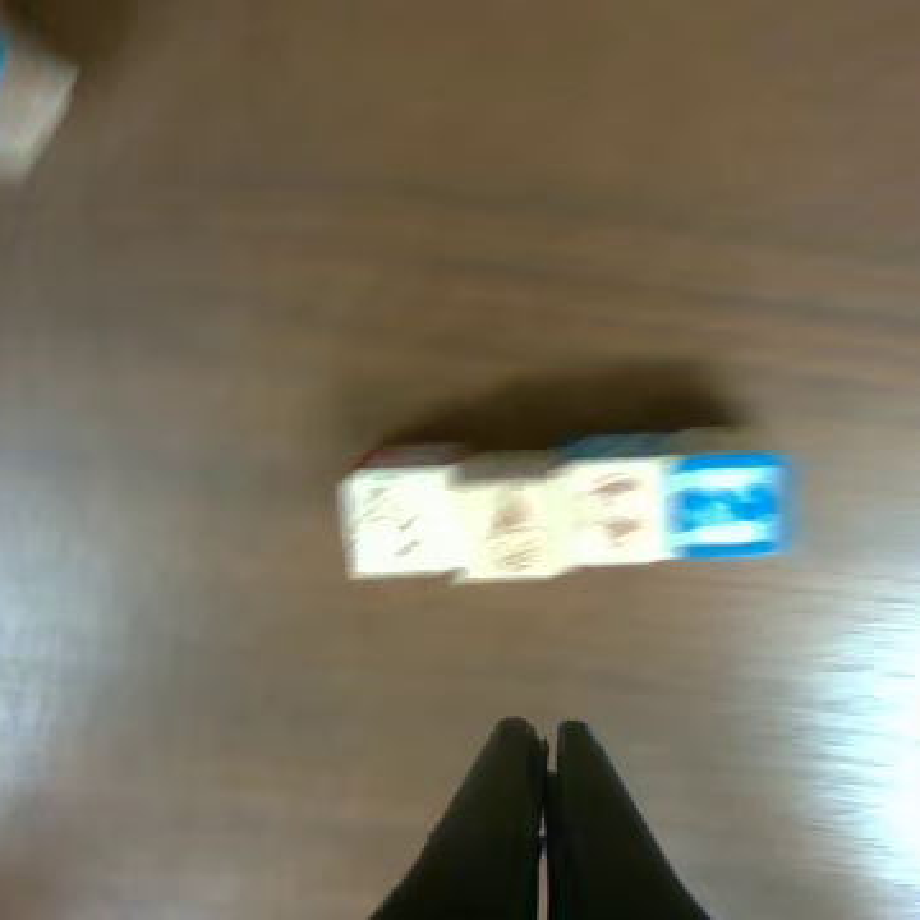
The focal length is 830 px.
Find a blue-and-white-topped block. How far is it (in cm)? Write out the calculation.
Pixel: (727, 486)
Edges: (729, 453), (729, 558)
Span in the image = 558 - 453 = 105 px
Actual span ≈ 2.9 cm
Distance = focal length * actual span / span in the image = 830 * 2.9 / 105 = 22.9 cm
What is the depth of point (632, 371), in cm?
23.9
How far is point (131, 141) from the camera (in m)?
0.227
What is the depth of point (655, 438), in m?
0.238
